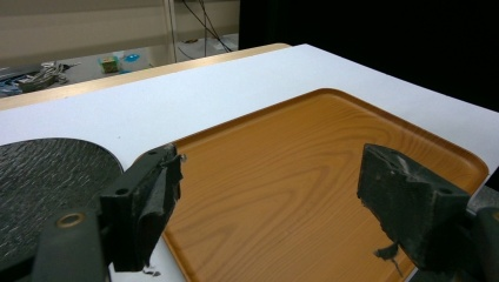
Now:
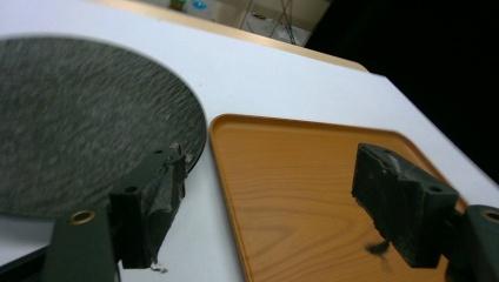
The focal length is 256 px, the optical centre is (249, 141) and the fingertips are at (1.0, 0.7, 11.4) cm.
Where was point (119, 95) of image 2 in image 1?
[35, 185]
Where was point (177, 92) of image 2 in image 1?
[90, 155]
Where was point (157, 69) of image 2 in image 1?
[66, 144]
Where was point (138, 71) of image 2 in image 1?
[48, 154]
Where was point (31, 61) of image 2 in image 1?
out of view
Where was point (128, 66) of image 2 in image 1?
[37, 154]
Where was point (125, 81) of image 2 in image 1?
[38, 169]
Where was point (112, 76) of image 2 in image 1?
[24, 171]
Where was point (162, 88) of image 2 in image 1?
[76, 159]
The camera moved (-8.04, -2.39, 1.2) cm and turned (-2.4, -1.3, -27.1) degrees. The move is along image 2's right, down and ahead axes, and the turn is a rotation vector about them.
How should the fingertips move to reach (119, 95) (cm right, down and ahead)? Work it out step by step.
Match in image 1: (35, 185)
Lens distortion: small
Corrected for the turn = (35, 185) rotated by (2.4, 1.3, 27.1) degrees = (50, 75)
Parallax in x = 50 − 119 = -69 px
Pixels from centre = 50 − 249 = -199 px
Depth = (focal length × move right − pixels from centre × move ahead) ÷ parallax = (256 × (-8.04) − (-199) × 1.2) ÷ (-69) = (-2058.24 − (-238.8)) ÷ (-69) = -1819.44 ÷ (-69) = 26.4 cm
Right of the camera = (x − centre x) × depth ÷ focal length = (119 − 249) × 26.4 ÷ 256 = -13.4 cm
Down from the camera = (y − centre y) × depth ÷ focal length = (95 − 141) × 26.4 ÷ 256 = -4.7 cm
From the fingertips = (right, down, depth) − fingertips = (-13.4, -4.7, 26.4) − (1.0, 0.7, 11.4) = (-14.4, -5.4, 15.0) cm
Would the fingertips close on that exact spot? no
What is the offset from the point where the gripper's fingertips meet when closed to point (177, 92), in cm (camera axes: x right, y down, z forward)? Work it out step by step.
Match in image 1: (90, 155)
Lens distortion: small
Corrected for the turn = (90, 155) rotated by (2.4, 1.3, 27.1) degrees = (110, 73)
Parallax in x = 110 − 177 = -67 px
Pixels from centre = 110 − 249 = -139 px
Depth = (focal length × move right − pixels from centre × move ahead) ÷ parallax = (256 × (-8.04) − (-139) × 1.2) ÷ (-67) = (-2058.24 − (-166.8)) ÷ (-67) = -1891.44 ÷ (-67) = 28.2 cm
Right of the camera = (x − centre x) × depth ÷ focal length = (177 − 249) × 28.2 ÷ 256 = -7.9 cm
Down from the camera = (y − centre y) × depth ÷ focal length = (92 − 141) × 28.2 ÷ 256 = -5.4 cm
From the fingertips = (right, down, depth) − fingertips = (-7.9, -5.4, 28.2) − (1.0, 0.7, 11.4) = (-8.9, -6.1, 16.8) cm
Would the fingertips close on that exact spot? no
